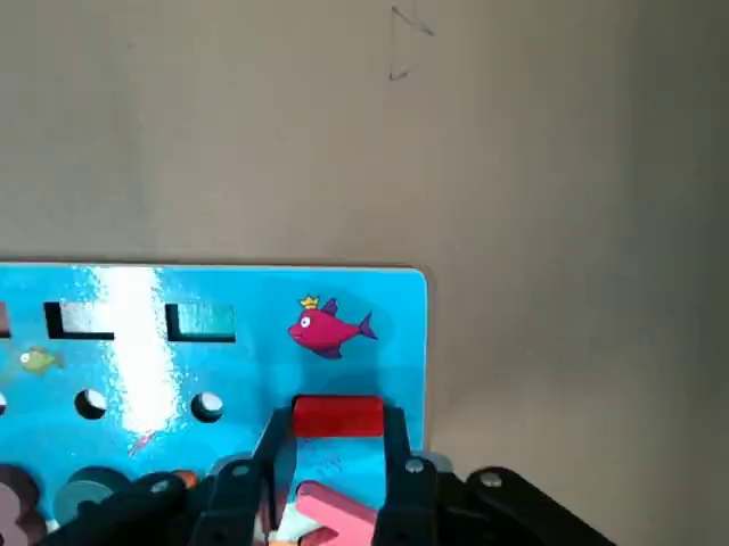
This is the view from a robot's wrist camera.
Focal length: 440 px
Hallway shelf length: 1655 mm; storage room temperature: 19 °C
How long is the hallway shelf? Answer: 1655 mm
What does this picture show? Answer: A black gripper holds a red block over a blue puzzle board with cutout holes and fish pictures, lying on a plain tan surface.
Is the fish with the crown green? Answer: No, it's pink.
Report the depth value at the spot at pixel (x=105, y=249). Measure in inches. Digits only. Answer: 6.3
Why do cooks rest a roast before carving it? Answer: So it keeps more of its juices.
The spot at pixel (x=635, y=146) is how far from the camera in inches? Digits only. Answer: 5.8
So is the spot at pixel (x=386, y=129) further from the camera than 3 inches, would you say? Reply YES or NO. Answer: YES
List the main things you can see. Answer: Blue puzzle board, red block, black gripper, other colored pieces, plain tan surface
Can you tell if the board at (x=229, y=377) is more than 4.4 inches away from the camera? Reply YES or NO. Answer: YES
